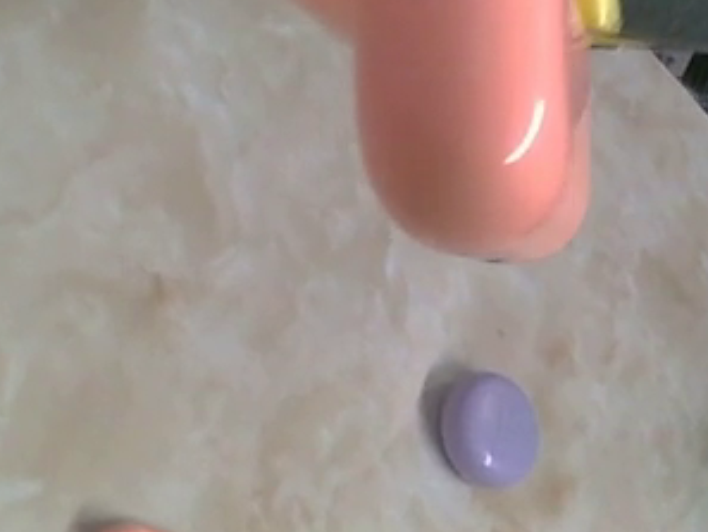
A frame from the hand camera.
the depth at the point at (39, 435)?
approximately 30.2 cm
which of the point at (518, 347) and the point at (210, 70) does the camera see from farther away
the point at (518, 347)
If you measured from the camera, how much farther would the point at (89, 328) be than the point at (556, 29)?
approximately 23.6 cm
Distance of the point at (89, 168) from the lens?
approximately 34.3 cm
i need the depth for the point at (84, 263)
approximately 33.0 cm
